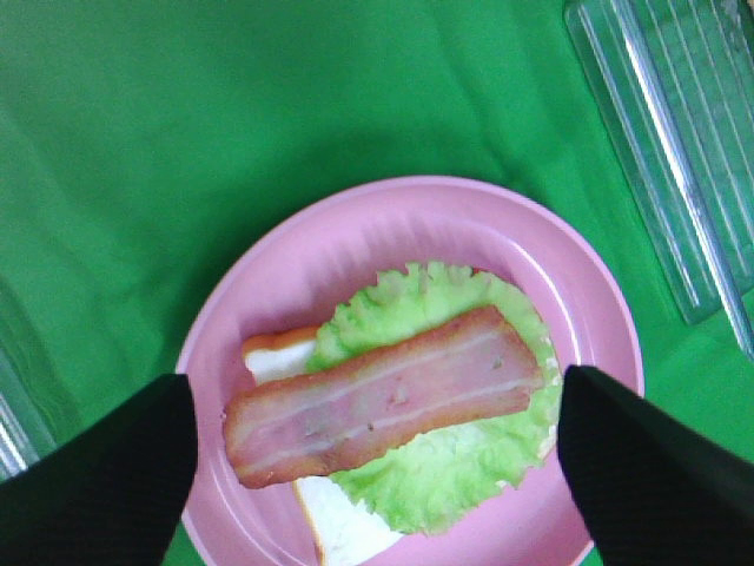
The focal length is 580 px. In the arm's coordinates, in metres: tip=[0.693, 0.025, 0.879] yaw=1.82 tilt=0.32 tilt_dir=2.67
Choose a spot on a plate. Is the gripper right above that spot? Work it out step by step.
Plate: at (328, 250)
Spot straight below the gripper: (300, 289)
Error right in the picture: about 0.011 m
Error up in the picture: about 0.017 m
Picture right, in the arm's axes = (cos(yaw), sin(yaw)) = (cos(1.82), sin(1.82)) = (-0.247, 0.969)
Picture up, in the arm's axes = (-sin(yaw), cos(yaw)) = (-0.969, -0.247)
Move = error right * picture right + error up * picture up = 0.011 * (-0.247, 0.969) + 0.017 * (-0.969, -0.247) = (-0.019, 0.006) m
Goal = tip + move = (0.693, 0.025) + (-0.019, 0.006) = (0.674, 0.031) m
Distance to move = sqrt((-0.019)^2 + 0.006^2) = 0.01992 m
Lined up (within 0.02 m)? 0.01992 < 0.02, so yes
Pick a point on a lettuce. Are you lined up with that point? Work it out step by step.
Lettuce: at (430, 480)
Spot straight below the gripper: (300, 289)
Error right in the picture: about 0.055 m
Error up in the picture: about -0.083 m
Picture right, in the arm's axes = (cos(yaw), sin(yaw)) = (cos(1.82), sin(1.82)) = (-0.247, 0.969)
Picture up, in the arm's axes = (-sin(yaw), cos(yaw)) = (-0.969, -0.247)
Move = error right * picture right + error up * picture up = 0.055 * (-0.247, 0.969) + (-0.083) * (-0.969, -0.247) = (0.067, 0.074) m
Goal = tip + move = (0.693, 0.025) + (0.067, 0.074) = (0.760, 0.099) m
Distance to move = sqrt(0.067^2 + 0.074^2) = 0.100 m
Lined up (within 0.02 m)? 0.100 >= 0.02, so no
